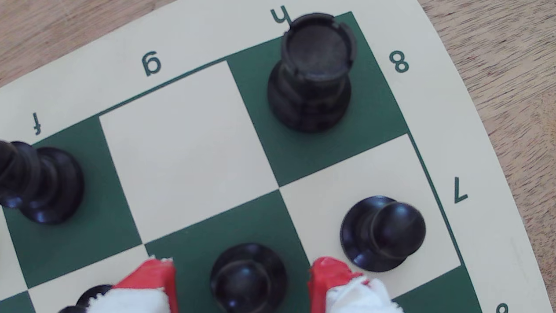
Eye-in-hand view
1. I want to know how far pixel (x=501, y=238) is from the camera. Answer in mm. Roughly is fine.
135 mm.
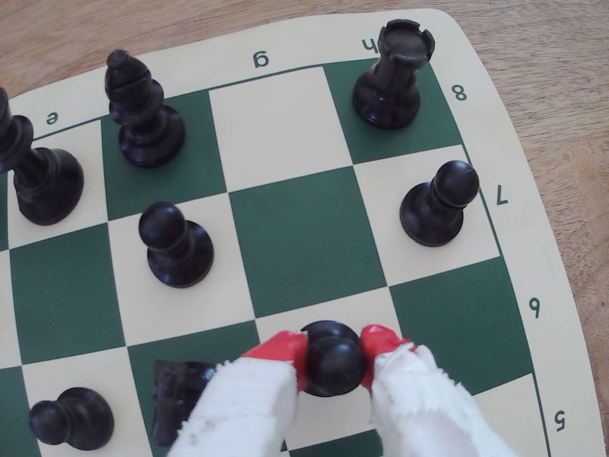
2. I want to know how far pixel (x=324, y=294) is from the camera. Answer in mm. Roughly is fine.
142 mm.
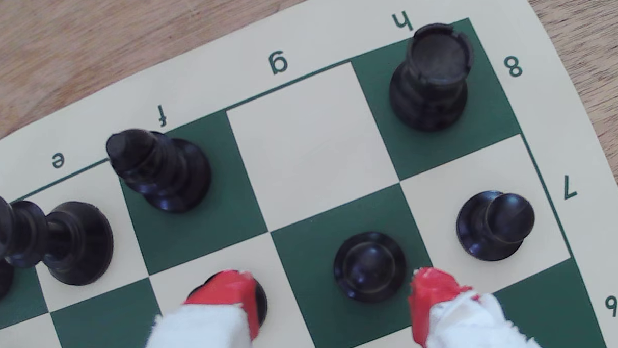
3. I want to know how far pixel (x=486, y=131) is from the camera. Answer in mm. Roughly is fine.
168 mm.
